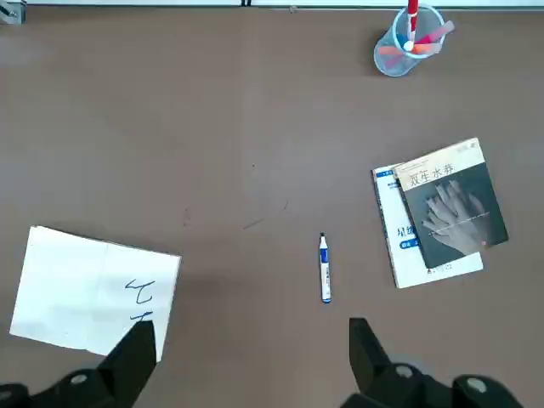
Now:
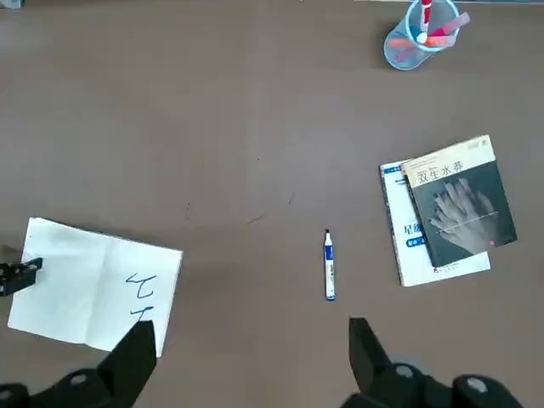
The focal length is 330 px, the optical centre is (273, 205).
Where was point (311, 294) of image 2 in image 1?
[307, 297]
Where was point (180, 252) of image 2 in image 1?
[178, 258]
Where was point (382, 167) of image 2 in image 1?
[375, 172]
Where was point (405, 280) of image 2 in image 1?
[400, 281]
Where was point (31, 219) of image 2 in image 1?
[32, 228]
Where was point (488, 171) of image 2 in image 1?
[478, 173]
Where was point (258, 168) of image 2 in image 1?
[253, 174]
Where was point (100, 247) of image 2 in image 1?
[100, 254]
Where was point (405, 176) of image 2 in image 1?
[396, 179]
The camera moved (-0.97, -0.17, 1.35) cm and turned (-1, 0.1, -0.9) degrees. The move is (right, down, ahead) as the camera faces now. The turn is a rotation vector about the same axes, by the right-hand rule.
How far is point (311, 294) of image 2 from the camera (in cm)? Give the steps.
Match in image 1: (307, 297)
Lens distortion: small
Corrected for the turn = (307, 297) rotated by (1, -0.1, 0.9) degrees = (305, 291)
Shift in x = 305 − 311 = -6 px, too small to triangulate
Depth ≈ 63.5 cm
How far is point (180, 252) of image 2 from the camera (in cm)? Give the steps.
Match in image 1: (178, 258)
Lens distortion: small
Corrected for the turn = (178, 258) rotated by (1, -0.1, 0.9) degrees = (177, 251)
Shift in x = 177 − 180 = -3 px, too small to triangulate
Depth ≈ 62.0 cm
